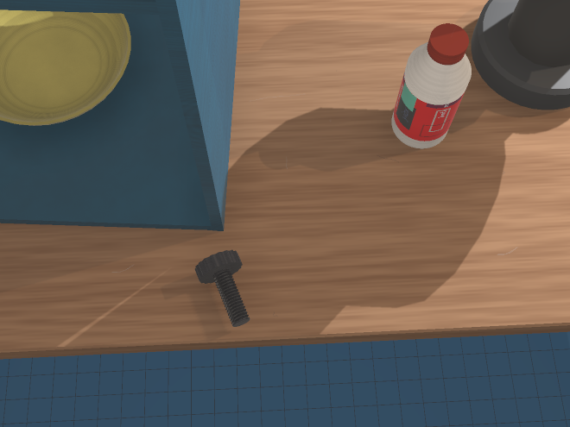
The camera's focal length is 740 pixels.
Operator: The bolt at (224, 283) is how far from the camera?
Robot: The depth is 60.6 centimetres.
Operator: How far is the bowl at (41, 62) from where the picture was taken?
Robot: Estimated at 69.9 centimetres.
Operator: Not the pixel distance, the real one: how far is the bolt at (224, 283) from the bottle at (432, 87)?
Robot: ~23.2 centimetres
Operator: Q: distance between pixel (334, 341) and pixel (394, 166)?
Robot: About 16.9 centimetres, straight-line.
